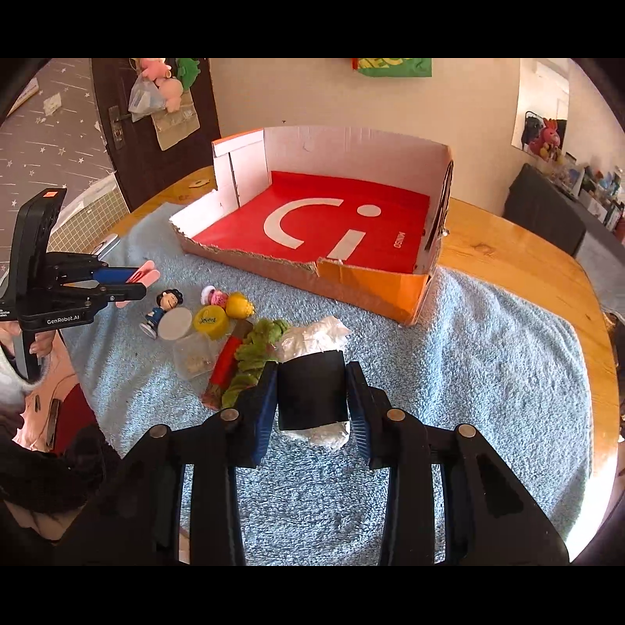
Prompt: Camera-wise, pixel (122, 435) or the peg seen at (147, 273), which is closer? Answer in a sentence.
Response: Of the peg seen at (147, 273) and pixel (122, 435), the one nearer the lens is pixel (122, 435).

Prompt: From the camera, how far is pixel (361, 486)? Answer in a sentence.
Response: Pixel (361, 486) sits 11.1cm from the camera.

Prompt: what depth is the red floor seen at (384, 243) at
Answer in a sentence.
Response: The red floor seen at (384, 243) appears at a camera distance of 24.5cm.

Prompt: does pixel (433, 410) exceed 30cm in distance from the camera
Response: no

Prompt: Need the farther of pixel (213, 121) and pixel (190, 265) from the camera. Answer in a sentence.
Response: Of the pair pixel (213, 121) and pixel (190, 265), the one farther out is pixel (213, 121).

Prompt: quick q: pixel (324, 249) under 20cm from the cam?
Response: no

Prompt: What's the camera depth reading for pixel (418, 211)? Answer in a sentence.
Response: Pixel (418, 211) appears at a camera distance of 28.7cm.

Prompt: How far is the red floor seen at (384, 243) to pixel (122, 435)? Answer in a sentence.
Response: Between the red floor seen at (384, 243) and pixel (122, 435), the distance is 31.0cm.

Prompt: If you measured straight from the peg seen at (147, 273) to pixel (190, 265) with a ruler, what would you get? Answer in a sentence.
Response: The distance separating the peg seen at (147, 273) and pixel (190, 265) is roughly 5.5cm.

